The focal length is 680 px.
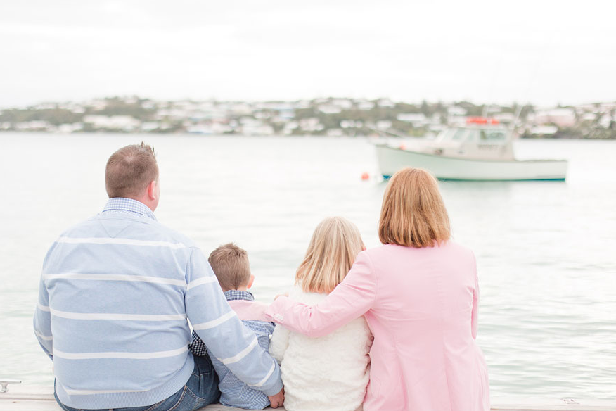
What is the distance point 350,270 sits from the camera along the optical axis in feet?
8.72

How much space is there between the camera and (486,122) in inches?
1064

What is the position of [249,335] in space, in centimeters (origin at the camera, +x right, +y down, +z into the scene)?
(-23, 50, 264)

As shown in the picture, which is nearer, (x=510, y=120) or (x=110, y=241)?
(x=110, y=241)

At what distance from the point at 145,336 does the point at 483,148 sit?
26.3 metres

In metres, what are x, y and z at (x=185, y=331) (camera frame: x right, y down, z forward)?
(-0.47, 0.48, 2.60)

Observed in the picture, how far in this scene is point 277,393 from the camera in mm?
2813

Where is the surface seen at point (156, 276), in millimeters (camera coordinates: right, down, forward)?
(-545, 254, 2441)

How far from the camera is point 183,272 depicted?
2474 millimetres

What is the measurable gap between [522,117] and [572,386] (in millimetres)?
75048

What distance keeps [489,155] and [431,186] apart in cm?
2590

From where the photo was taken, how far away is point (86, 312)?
2.42m

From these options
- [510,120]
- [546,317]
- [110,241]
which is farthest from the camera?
[510,120]

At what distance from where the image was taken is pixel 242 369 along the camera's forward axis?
262cm

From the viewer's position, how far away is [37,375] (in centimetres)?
651

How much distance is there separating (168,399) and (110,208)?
77cm

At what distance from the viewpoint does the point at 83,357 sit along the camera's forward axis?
245 centimetres

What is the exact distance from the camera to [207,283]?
249 cm

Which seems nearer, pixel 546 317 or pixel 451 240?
pixel 451 240

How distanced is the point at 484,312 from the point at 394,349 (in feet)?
21.9

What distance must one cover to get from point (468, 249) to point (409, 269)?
0.31 m

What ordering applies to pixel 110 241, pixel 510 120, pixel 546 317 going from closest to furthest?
pixel 110 241 < pixel 546 317 < pixel 510 120

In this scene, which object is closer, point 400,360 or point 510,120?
point 400,360
